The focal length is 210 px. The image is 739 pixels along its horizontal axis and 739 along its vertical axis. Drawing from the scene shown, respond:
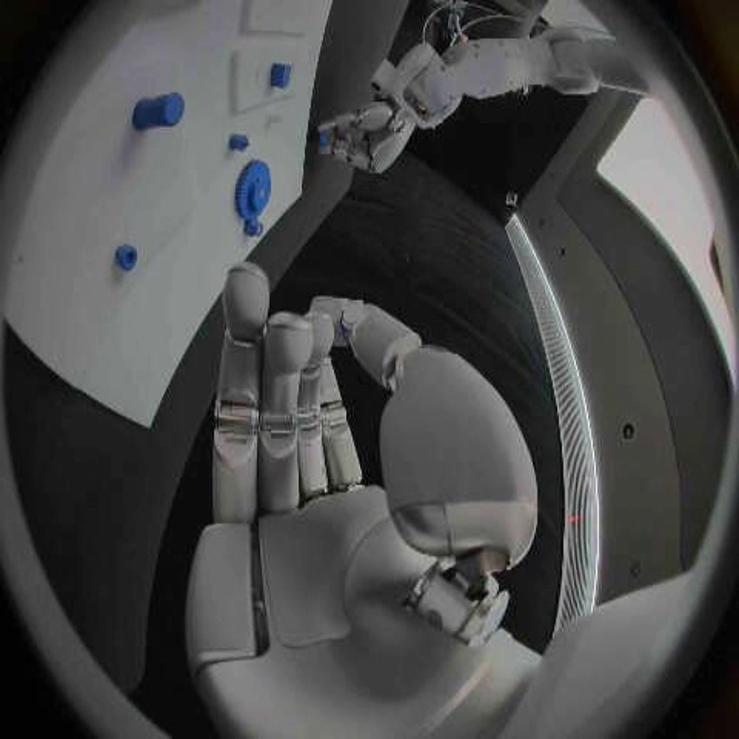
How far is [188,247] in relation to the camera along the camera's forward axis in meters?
0.140

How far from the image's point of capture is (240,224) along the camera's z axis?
208 mm

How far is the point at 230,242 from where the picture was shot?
20.1cm

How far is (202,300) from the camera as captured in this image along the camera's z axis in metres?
0.187

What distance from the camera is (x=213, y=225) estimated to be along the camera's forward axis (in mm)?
163

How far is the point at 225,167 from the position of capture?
0.142 metres

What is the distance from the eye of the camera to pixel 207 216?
0.149 m

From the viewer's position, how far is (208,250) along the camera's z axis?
17.0 cm

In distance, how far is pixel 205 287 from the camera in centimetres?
18.5
